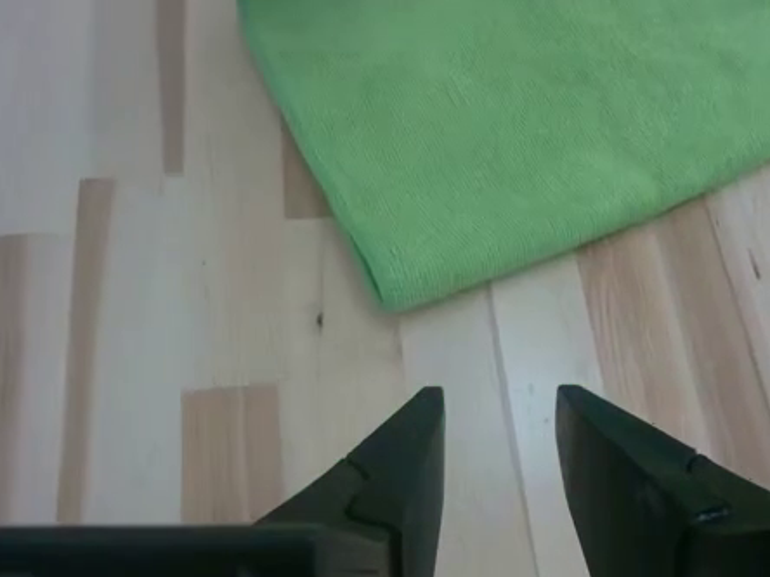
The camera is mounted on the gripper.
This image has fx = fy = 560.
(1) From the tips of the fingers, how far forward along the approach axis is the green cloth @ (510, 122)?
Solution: 206 millimeters
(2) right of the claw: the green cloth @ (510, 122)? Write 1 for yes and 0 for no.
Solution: 1
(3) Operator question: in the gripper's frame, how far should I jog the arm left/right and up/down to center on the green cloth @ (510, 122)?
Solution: 22 millimeters right; 44 millimeters up
